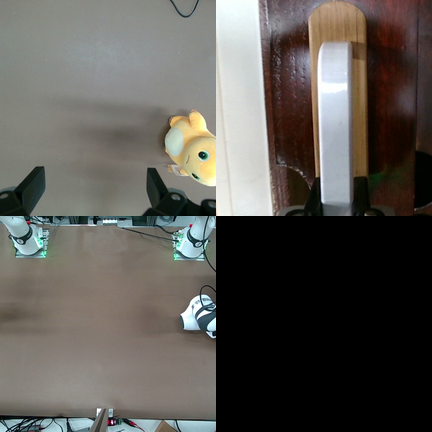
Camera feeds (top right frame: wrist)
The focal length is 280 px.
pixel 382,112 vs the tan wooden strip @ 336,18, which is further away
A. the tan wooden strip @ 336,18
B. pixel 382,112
B
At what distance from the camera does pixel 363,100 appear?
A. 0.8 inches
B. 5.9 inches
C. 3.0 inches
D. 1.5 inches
B
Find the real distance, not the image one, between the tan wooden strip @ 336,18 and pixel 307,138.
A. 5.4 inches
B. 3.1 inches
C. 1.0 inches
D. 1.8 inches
B
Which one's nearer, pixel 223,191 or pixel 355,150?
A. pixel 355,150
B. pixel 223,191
A
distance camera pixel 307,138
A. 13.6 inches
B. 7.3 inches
B
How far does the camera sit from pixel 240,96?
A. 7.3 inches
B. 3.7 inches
A
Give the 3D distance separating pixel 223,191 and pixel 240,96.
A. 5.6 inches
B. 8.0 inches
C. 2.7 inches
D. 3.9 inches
C
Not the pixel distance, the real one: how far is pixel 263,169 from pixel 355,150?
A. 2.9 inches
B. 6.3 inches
A
